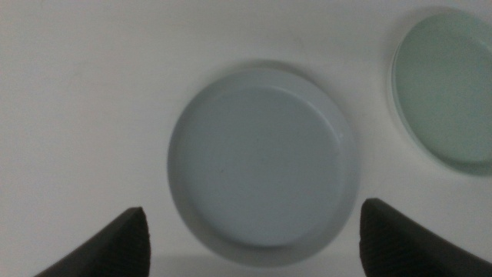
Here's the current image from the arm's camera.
- Which half of the frame is the worse place to drop a tool that must not touch the part of the mint green bowl at (450, 85), left or right?
- right
- If one sentence says the mint green bowl at (450, 85) is not left of centre and another says the mint green bowl at (450, 85) is not right of centre, which sentence is wrong, the second or the first?
- the second
